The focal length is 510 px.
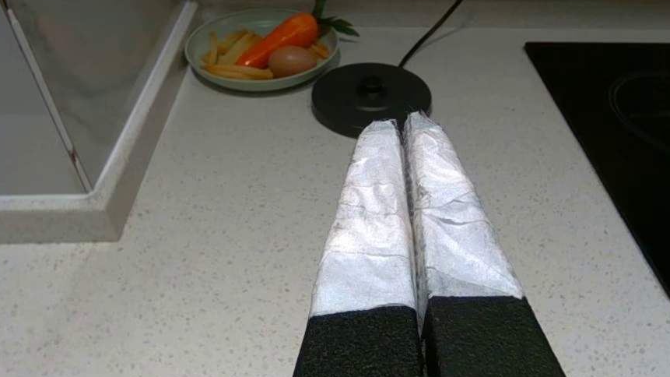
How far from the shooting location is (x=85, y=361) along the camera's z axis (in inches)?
14.87

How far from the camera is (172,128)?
0.575 metres

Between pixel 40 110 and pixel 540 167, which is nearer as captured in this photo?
pixel 40 110

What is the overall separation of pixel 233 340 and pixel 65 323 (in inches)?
5.17

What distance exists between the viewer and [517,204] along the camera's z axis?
48.7cm

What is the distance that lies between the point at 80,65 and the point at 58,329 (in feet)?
0.682

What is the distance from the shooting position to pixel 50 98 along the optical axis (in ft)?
1.232

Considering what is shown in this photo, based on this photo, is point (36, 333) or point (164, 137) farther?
point (164, 137)

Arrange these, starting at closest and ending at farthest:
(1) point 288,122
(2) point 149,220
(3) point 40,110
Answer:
(3) point 40,110 → (2) point 149,220 → (1) point 288,122

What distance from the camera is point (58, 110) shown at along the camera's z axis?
384 millimetres

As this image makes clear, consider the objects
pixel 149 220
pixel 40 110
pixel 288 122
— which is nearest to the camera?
pixel 40 110

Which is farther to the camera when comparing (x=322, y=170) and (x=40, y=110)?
(x=322, y=170)

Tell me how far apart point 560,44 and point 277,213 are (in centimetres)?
49.6

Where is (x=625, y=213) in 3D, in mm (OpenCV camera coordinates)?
(276, 24, 472)

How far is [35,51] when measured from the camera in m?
0.353

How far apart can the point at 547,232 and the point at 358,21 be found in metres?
0.437

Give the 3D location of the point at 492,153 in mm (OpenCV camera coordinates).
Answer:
(170, -38, 541)

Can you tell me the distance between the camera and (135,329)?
1.302 feet

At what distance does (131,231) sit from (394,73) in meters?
0.353

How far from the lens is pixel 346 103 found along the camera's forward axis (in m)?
0.583

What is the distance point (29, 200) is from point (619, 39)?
767mm

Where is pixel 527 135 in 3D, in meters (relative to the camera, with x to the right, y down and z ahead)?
(0.218, -0.061, 0.566)

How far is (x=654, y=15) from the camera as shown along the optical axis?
2.426 feet
